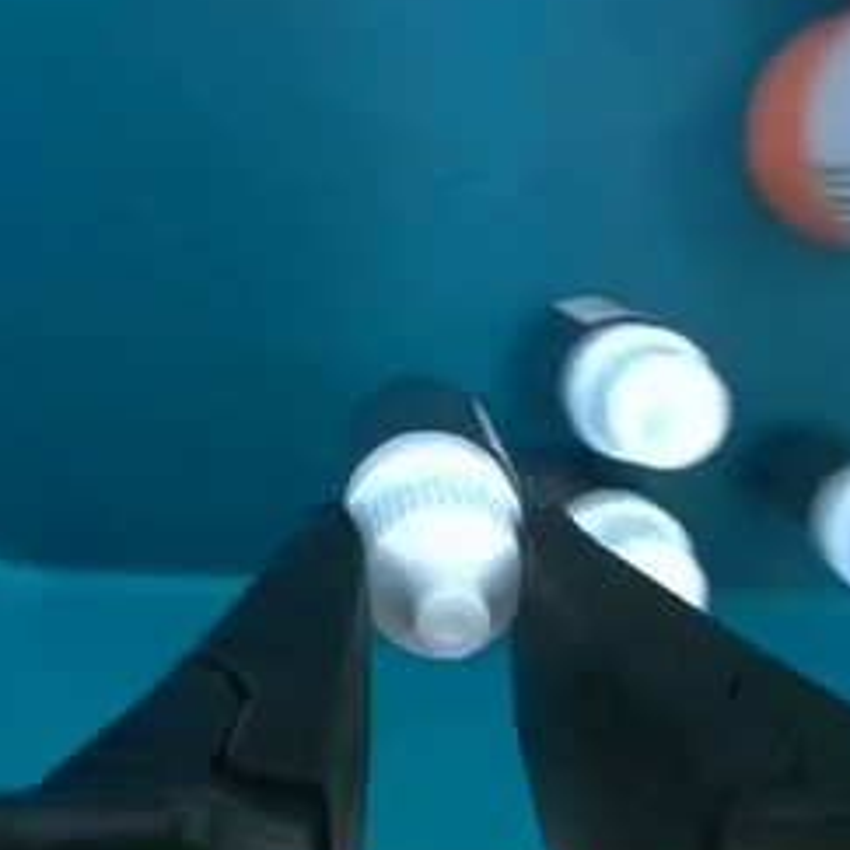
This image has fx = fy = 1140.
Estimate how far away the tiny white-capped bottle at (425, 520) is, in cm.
9.9
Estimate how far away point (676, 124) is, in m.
0.175
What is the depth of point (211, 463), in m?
0.182
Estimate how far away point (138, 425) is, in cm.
18.1
